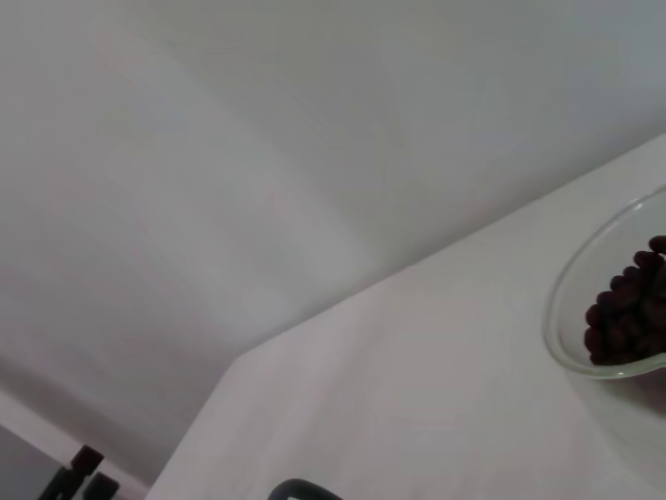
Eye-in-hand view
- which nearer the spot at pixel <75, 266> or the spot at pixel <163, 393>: The spot at pixel <75, 266>.
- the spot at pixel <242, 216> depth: 65.1 cm.
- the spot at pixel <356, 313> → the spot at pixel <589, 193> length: 26.8 cm.
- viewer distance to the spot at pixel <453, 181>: 53.5 cm.
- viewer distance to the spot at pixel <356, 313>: 63.4 cm.
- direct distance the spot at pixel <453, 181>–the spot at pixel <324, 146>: 11.6 cm.
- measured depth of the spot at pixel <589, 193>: 44.2 cm.
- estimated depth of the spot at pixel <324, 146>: 55.3 cm.
